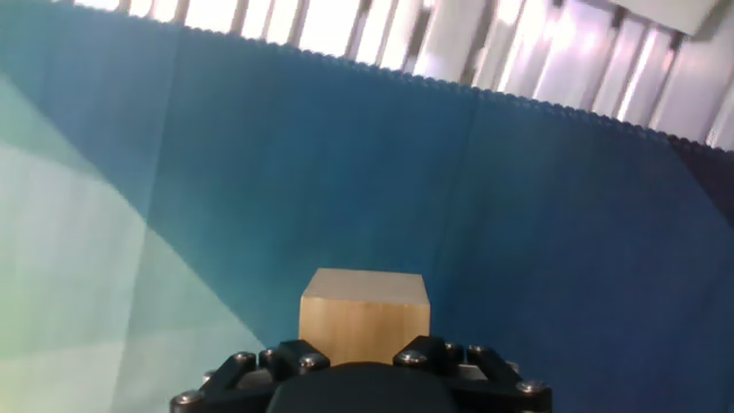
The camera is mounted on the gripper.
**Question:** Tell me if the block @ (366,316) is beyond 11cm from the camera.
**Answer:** yes

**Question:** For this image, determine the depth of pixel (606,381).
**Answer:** about 36.4cm

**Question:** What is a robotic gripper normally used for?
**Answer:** It is used for grasping, holding and moving objects.

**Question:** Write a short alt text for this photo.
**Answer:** A robot gripper's view of a pale wooden block in front of a blue and pale green cloth, with a bright ridged metallic surface along the top.

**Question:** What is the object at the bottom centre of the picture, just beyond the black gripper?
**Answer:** It is a plain, light-coloured block that looks like wood.

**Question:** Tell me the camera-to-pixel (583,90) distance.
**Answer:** about 34.4cm

